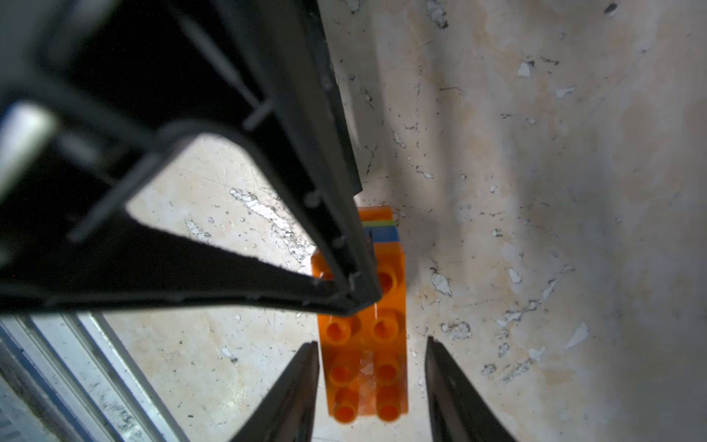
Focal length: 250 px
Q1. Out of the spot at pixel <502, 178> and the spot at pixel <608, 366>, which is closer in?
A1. The spot at pixel <502, 178>.

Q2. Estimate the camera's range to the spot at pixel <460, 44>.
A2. 12.5 centimetres.

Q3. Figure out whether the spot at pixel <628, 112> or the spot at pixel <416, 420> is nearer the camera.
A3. The spot at pixel <628, 112>.

